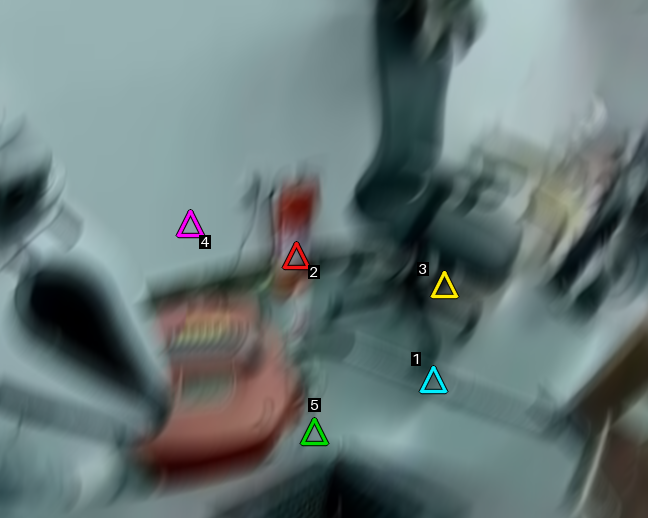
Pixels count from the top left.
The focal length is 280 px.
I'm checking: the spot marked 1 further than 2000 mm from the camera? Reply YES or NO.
NO
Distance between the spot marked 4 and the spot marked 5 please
I'd say 793 mm.
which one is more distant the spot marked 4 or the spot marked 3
My answer is the spot marked 3.
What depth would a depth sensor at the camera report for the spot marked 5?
It's 672 mm away.
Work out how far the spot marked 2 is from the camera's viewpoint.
The depth is 1107 mm.
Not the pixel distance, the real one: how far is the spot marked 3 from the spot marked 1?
742 mm
